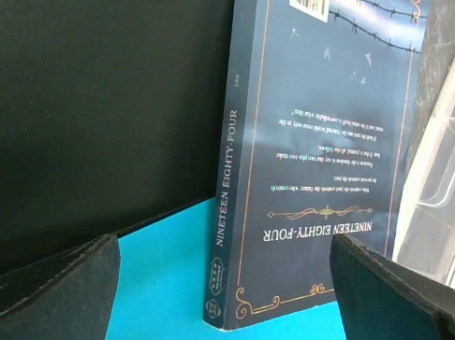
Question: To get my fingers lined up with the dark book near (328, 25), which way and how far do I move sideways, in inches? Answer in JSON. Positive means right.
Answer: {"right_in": 2}

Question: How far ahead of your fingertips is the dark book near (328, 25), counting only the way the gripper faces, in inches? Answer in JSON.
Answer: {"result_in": 5}

